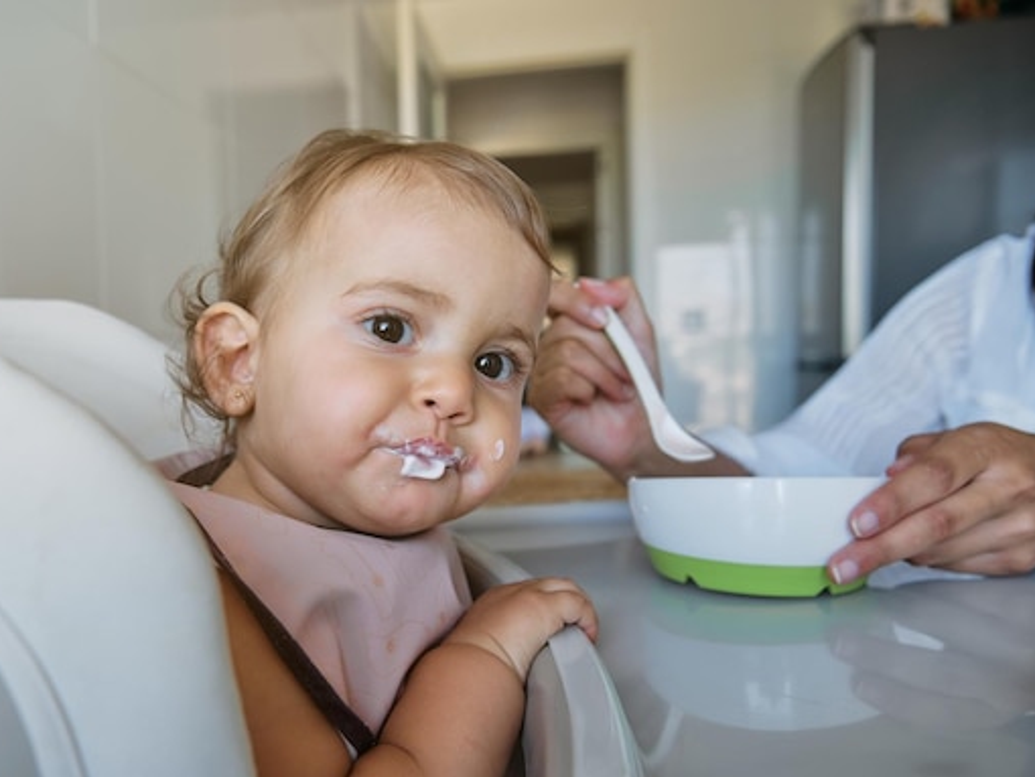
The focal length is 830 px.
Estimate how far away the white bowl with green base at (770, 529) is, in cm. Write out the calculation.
Edges: (628, 482), (881, 483)
True span: about 16.6 cm
Span in the image = sqrt((881 - 628)^2 + (483 - 482)^2) = 253 px
Distance from the camera = focal length * true span / span in the image = 830 * 16.6 / 253 = 54.5 cm
